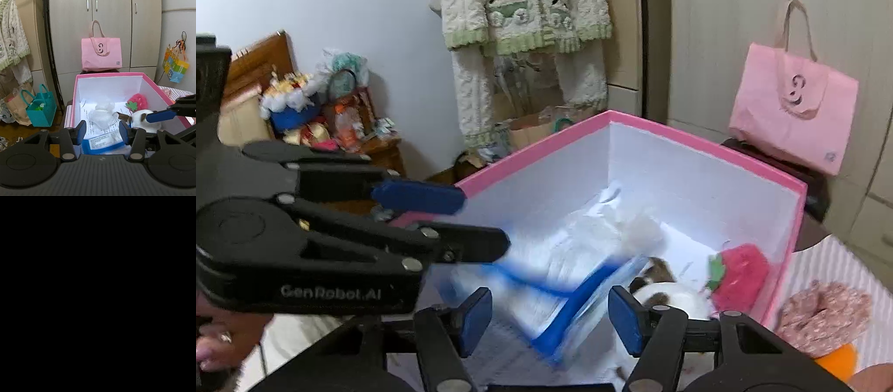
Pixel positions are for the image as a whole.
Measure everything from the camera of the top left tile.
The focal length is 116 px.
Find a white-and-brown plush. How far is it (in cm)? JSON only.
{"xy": [140, 117], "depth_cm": 23.7}
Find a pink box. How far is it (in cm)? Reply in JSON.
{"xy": [108, 75], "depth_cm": 32.5}
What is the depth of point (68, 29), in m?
0.80
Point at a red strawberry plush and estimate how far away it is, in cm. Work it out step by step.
Pixel: (137, 102)
Endpoints: (125, 105), (146, 99)
Size in the image = sqrt((146 - 125)^2 + (105 - 99)^2) = 22 px
Actual size ≈ 6.7 cm
Depth = focal length * actual size / size in the image = 116 * 6.7 / 22 = 35.3 cm
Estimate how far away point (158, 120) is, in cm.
17.7
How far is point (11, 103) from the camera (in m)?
0.76
